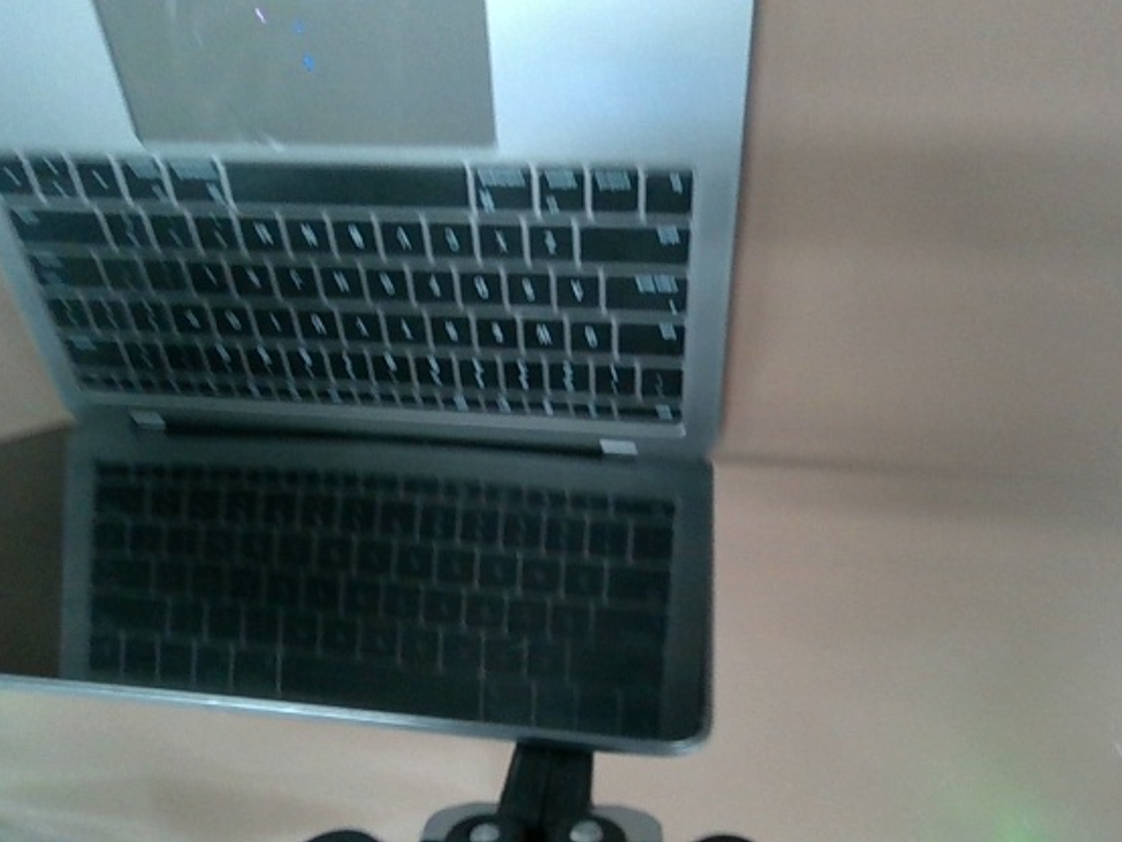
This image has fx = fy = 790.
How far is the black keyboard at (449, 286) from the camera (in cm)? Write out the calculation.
Physical size ≈ 27.4 cm
Opposite edges: (31, 271), (686, 296)
Apparent size = √((686 - 31)² + (296 - 271)²) = 655 px
Depth = focal length · physical size / apparent size = 790 · 27.4 / 655 = 33.0 cm
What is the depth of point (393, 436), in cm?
35.1
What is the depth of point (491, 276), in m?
0.301
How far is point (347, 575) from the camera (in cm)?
25.2
